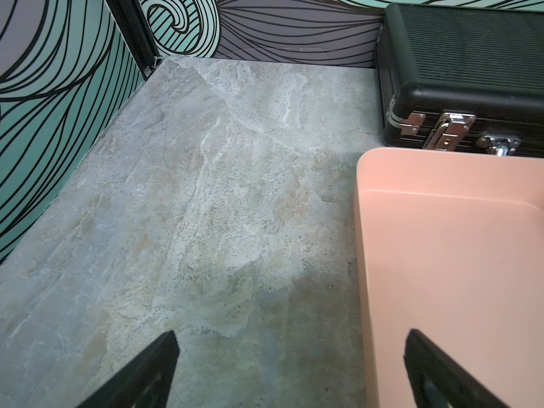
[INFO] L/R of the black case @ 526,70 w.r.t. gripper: Right.
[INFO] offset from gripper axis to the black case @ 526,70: Right: 22 cm, then up: 10 cm.
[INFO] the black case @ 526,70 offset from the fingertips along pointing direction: 18 cm.
